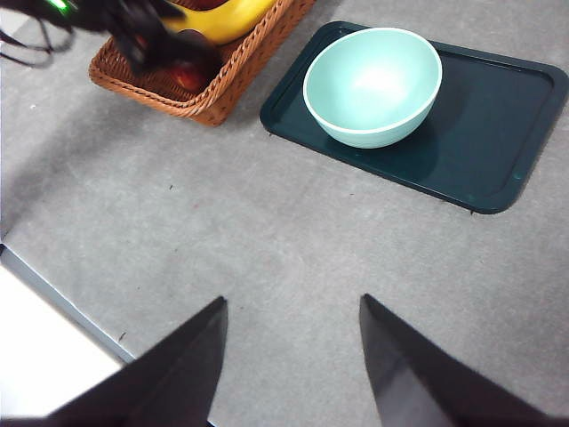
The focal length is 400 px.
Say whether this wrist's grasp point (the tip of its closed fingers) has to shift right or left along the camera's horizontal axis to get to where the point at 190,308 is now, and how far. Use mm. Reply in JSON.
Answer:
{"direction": "left", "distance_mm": 94}

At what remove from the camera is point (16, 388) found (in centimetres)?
38.0

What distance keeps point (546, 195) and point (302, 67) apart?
0.284 m

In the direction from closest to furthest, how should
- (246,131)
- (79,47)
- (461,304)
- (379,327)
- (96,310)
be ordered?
(379,327) → (461,304) → (96,310) → (246,131) → (79,47)

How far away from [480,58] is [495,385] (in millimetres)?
402

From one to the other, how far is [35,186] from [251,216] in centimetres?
30.0

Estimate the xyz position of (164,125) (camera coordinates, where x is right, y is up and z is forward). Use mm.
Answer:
(-155, 105, 487)

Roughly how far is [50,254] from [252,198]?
23.8cm

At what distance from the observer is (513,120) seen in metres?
0.362

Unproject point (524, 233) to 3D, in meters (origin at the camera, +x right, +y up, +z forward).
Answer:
(0.185, -0.017, 0.320)

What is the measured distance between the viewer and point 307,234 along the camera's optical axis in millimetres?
371

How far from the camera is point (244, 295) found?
359 mm

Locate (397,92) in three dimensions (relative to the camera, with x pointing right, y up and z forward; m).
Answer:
(0.104, 0.118, 0.396)

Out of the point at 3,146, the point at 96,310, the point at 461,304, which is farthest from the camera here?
the point at 3,146

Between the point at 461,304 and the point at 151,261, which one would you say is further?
the point at 151,261

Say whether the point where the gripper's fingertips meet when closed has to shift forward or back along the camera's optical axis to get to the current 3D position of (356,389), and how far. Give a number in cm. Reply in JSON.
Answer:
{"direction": "forward", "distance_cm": 17.9}

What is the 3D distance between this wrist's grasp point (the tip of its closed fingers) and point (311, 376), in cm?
21.6

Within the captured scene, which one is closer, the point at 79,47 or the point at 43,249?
the point at 43,249

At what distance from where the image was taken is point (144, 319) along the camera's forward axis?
0.376 metres

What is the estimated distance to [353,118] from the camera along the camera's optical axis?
1.322 ft

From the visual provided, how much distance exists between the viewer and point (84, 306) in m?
0.401

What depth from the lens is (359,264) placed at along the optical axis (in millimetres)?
345

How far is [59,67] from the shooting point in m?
0.606

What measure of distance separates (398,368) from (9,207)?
21.80 inches

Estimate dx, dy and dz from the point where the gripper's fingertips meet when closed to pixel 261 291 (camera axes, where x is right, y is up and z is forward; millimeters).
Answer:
(-28, -41, 233)

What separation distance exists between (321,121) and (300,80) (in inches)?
5.15

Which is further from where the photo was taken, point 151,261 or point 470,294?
point 151,261
